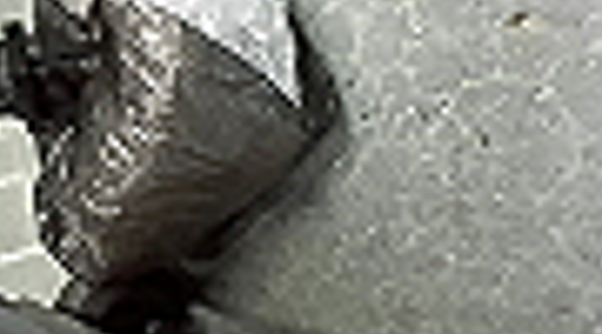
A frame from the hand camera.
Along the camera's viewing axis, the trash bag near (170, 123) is 38.7 centimetres out.
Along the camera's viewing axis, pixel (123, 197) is 42.7 centimetres out.
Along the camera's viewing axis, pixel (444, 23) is 38.9 centimetres out.
